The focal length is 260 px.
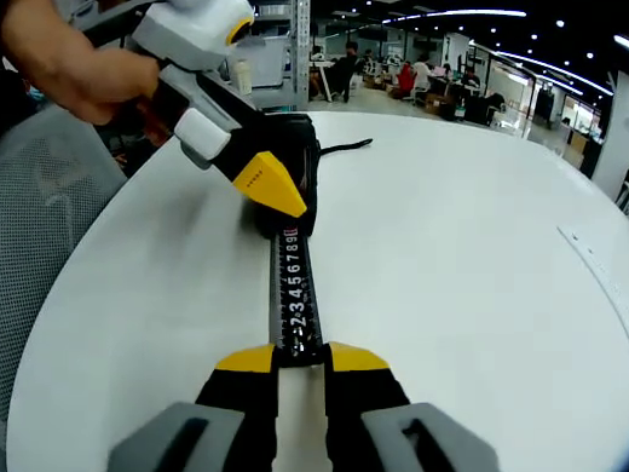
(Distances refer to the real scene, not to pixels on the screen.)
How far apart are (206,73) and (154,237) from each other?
14.7 centimetres

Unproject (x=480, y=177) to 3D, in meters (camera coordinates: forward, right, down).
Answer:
(0.313, 0.246, -0.083)

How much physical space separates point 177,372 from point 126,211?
0.200m

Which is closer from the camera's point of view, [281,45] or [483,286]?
[483,286]

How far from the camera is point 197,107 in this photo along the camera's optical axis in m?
0.128

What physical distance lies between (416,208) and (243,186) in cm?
17.1

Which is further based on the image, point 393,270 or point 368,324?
point 393,270

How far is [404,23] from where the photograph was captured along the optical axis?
13.304 feet

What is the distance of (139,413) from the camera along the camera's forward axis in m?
0.090

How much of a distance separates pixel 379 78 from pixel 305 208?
5618 mm

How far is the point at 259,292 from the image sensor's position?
0.163 m

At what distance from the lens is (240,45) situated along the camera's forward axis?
0.834 metres

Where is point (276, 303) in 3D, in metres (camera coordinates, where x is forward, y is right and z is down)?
(0.145, -0.022, 0.039)

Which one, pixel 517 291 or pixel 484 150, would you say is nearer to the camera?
pixel 517 291

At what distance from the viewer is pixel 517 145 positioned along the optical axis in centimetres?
50.0

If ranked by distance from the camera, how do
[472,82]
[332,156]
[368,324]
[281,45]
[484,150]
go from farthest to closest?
[472,82] → [281,45] → [484,150] → [332,156] → [368,324]

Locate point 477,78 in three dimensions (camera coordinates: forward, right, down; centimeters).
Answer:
(349.4, 319.4, -298.0)

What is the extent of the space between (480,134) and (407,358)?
0.616 m

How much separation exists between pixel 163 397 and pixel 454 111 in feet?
15.360

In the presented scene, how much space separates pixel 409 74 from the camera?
382.2 cm

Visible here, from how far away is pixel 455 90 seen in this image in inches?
133.87

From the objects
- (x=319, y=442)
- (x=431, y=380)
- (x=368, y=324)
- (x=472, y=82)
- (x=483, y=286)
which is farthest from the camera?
(x=472, y=82)

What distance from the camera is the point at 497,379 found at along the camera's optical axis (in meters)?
0.110
